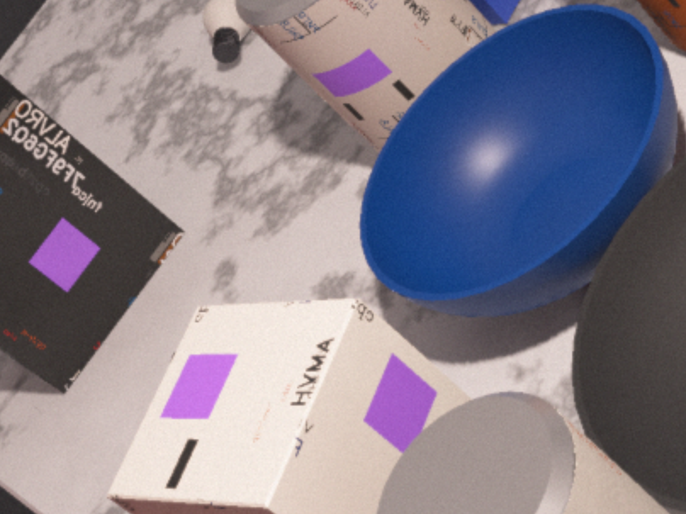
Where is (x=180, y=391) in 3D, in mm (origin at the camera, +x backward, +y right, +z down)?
(-588, -51, 42)

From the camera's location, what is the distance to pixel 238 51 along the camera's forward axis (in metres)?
0.966

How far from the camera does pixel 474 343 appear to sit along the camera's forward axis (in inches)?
28.66

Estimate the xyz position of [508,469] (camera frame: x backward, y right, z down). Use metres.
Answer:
(-0.495, 0.044, 0.056)

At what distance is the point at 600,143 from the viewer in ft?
2.434

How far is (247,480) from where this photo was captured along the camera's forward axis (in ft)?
1.773

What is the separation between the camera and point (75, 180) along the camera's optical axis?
2.869ft

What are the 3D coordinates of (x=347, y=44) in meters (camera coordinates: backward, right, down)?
(-0.756, 0.002, -0.086)

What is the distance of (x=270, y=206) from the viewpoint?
0.878m

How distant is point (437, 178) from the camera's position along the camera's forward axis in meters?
0.764

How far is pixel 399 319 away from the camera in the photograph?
766 mm

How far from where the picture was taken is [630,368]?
630 mm
